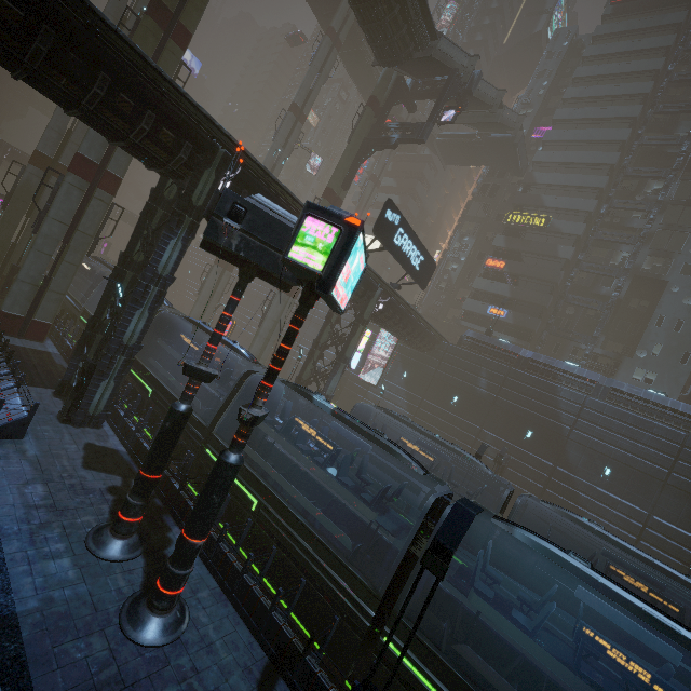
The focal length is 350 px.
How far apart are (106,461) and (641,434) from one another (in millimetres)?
32242

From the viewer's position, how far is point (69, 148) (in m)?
25.0

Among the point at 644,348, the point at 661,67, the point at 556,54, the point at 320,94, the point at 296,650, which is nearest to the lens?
the point at 296,650

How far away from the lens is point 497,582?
338 inches

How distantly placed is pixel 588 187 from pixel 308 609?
49.6 meters

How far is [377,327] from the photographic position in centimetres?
3891

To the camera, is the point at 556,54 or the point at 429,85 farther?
the point at 556,54

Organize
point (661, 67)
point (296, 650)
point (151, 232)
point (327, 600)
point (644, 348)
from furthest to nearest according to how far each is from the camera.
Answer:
point (661, 67) → point (644, 348) → point (151, 232) → point (327, 600) → point (296, 650)

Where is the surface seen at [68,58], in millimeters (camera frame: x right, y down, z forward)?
(-7483, -7746, 9336)

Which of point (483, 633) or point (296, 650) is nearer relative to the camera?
point (296, 650)

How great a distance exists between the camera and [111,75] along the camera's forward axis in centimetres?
1009

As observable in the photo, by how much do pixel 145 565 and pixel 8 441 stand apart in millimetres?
6294

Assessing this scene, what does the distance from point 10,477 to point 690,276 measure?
52.6 meters

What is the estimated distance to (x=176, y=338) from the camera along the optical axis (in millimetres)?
19188

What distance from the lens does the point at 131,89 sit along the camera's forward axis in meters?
10.5

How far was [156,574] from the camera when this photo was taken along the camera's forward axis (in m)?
8.58

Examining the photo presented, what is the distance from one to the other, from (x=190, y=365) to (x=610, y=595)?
1045 centimetres

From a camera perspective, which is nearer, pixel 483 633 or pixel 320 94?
pixel 483 633

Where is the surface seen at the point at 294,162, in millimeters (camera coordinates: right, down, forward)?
(-11792, -42077, 79438)

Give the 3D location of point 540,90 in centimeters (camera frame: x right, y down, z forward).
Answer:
(2718, -3561, 4819)

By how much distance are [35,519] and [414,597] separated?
960 cm

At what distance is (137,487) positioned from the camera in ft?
28.7

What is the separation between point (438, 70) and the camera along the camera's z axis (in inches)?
1152
